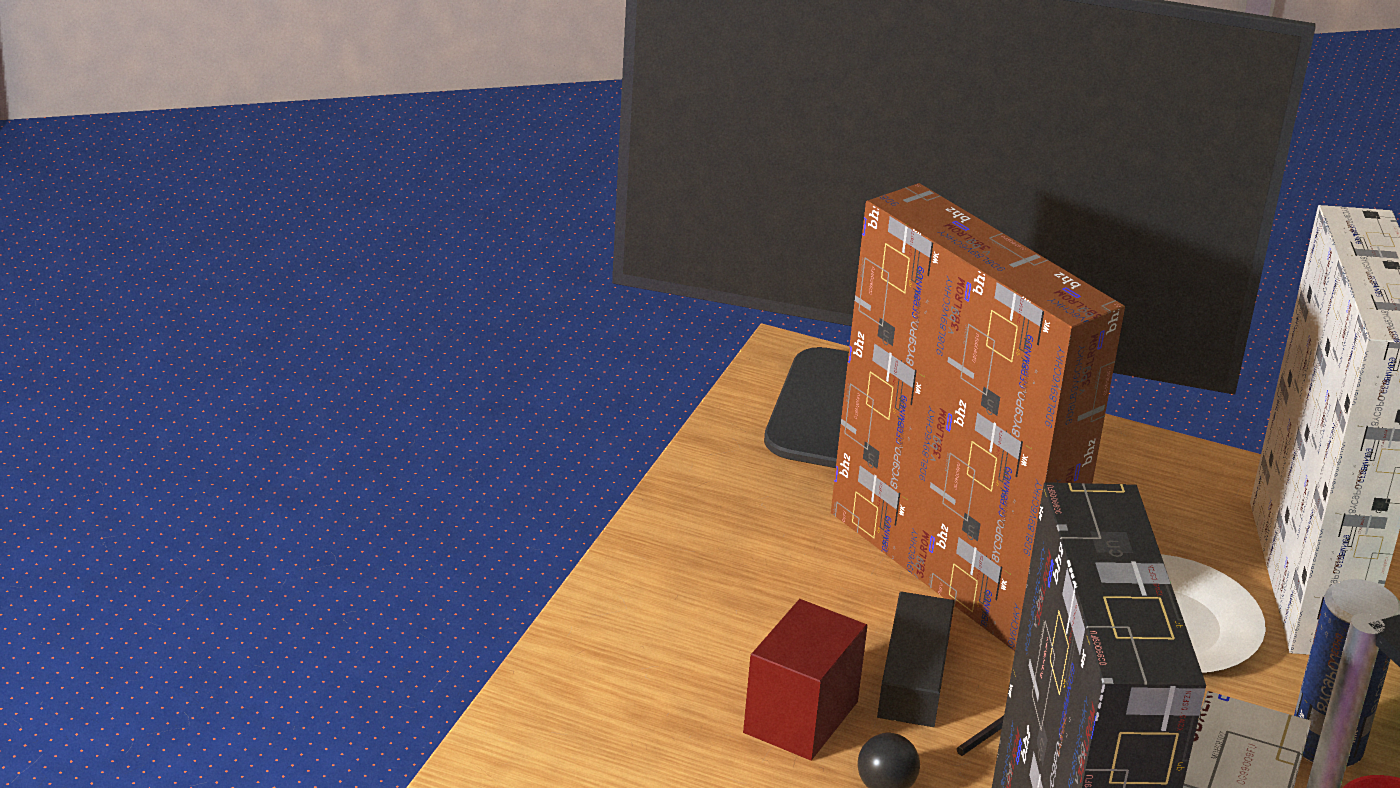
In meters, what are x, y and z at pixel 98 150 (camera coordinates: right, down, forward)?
(-0.918, -0.372, 3.684)

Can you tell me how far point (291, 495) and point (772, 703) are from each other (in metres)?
1.414

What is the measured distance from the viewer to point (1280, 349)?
3.409 m

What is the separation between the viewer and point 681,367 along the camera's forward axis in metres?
3.271

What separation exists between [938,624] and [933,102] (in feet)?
1.347

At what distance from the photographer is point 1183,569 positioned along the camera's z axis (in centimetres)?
187.3

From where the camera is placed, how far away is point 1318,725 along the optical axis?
168.7cm

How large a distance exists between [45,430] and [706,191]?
138.7 centimetres

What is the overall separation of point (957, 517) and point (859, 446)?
0.363 feet

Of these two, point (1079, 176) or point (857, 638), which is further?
point (1079, 176)

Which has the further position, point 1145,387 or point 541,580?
point 1145,387

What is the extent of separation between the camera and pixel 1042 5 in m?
1.813

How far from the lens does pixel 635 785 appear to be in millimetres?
1647

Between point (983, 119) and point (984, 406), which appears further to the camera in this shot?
point (983, 119)

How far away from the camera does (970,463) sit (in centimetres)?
176.8

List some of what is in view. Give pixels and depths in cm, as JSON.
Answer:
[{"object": "ball", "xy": [888, 762], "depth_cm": 162.8}, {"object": "block", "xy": [916, 659], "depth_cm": 172.7}]

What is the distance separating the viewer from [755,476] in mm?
1964

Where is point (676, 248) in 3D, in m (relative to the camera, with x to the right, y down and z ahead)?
(-0.019, -0.120, 2.000)
